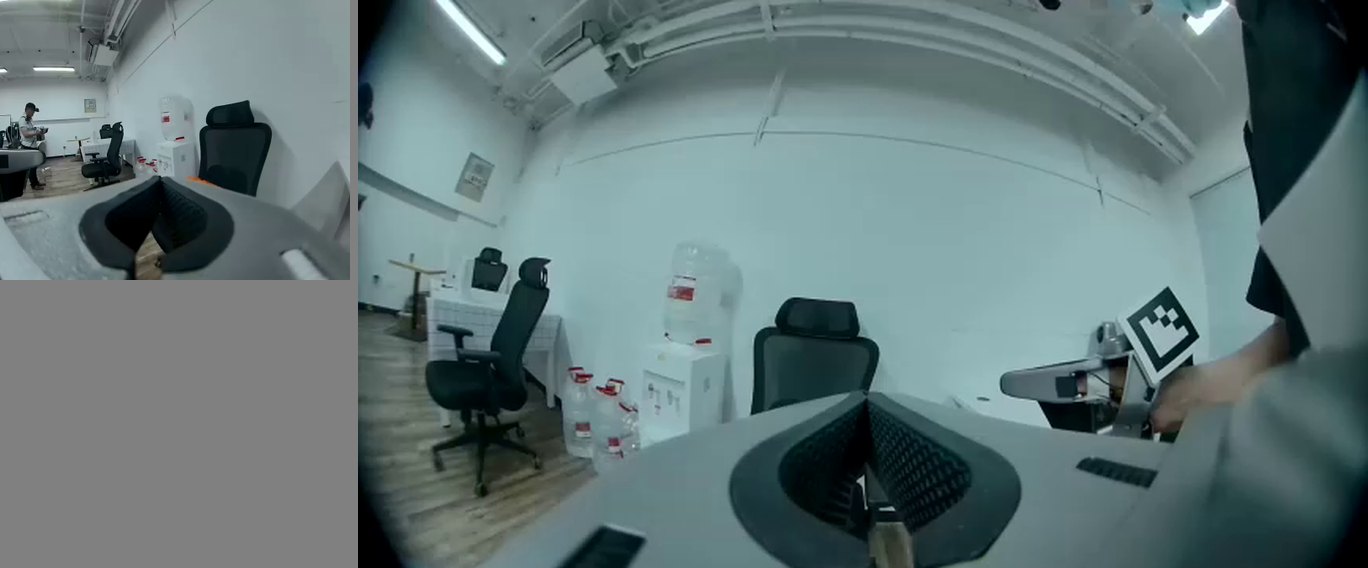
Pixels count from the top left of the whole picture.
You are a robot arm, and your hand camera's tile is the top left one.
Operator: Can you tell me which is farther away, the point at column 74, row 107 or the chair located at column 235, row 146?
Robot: the point at column 74, row 107
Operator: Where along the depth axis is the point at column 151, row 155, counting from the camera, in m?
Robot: about 2.13 meters
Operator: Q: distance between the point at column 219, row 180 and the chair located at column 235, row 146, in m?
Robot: about 0.26 meters
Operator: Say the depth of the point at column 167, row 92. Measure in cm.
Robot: about 155 centimeters
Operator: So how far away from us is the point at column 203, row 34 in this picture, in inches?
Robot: about 38 inches
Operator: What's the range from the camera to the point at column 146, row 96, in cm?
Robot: about 201 centimeters
